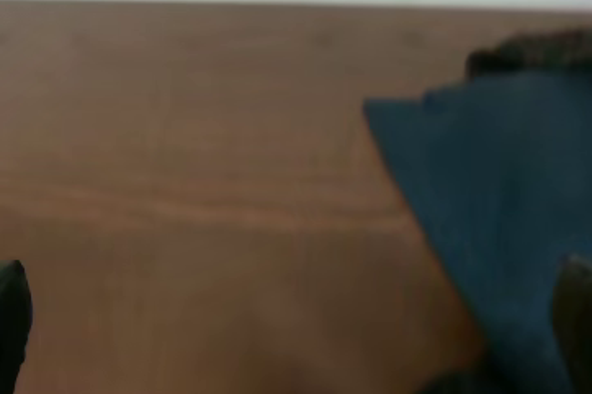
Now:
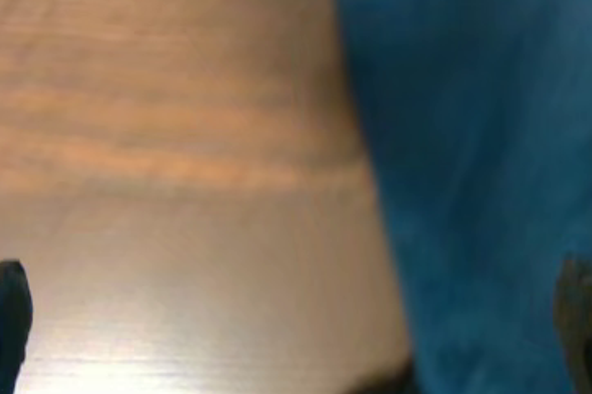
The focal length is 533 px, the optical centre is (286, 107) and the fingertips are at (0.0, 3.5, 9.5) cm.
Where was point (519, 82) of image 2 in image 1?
[522, 166]
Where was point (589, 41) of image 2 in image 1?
[568, 142]
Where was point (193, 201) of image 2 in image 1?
[267, 236]
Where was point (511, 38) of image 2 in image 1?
[511, 146]
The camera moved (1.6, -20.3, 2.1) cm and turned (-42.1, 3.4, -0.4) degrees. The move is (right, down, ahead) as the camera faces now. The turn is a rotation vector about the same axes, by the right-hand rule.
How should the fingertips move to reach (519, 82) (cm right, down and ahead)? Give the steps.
Match in image 1: (522, 166)
Lens distortion: small
Corrected for the turn = (522, 166) rotated by (42.1, -3.4, 0.4) degrees = (532, -270)
Disparity in y = -270 − 82 = -352 px
Pixels from centre = -270 − 107 = -377 px
Depth = (focal length × move down − pixels from centre × move ahead) ÷ disparity = (533 × (-20.3) − (-377) × 2.1) ÷ (-352) = (-10819.9 − (-791.7)) ÷ (-352) = -10028.2 ÷ (-352) = 28.5 cm
Right of the camera = (x − centre x) × depth ÷ focal length = (519 − 286) × 28.5 ÷ 533 = 12.5 cm
Down from the camera = (y − centre y) × depth ÷ focal length = (82 − 107) × 28.5 ÷ 533 = -1.3 cm
Offset = (right, down, depth) − fingertips = (12.5, -1.3, 28.5) − (0.0, 3.5, 9.5) = (12.5, -4.8, 19.0) cm
Would the fingertips close on that exact spot? no
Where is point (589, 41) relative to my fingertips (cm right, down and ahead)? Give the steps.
Match in image 1: (568, 142)
Lens distortion: small
Corrected for the turn = (568, 142) rotated by (42.1, -3.4, 0.4) degrees = (597, -305)
Disparity in y = -305 − 41 = -346 px
Pixels from centre = -305 − 107 = -412 px
Depth = (focal length × move down − pixels from centre × move ahead) ÷ disparity = (533 × (-20.3) − (-412) × 2.1) ÷ (-346) = (-10819.9 − (-865.2)) ÷ (-346) = -9954.7 ÷ (-346) = 28.8 cm
Right of the camera ≈ 16.6 cm
Down from the camera ≈ -3.6 cm
Offset = (right, down, depth) − fingertips = (16.6, -3.6, 28.8) − (0.0, 3.5, 9.5) = (16.6, -7.1, 19.3) cm
Would the fingertips close on that exact spot? no
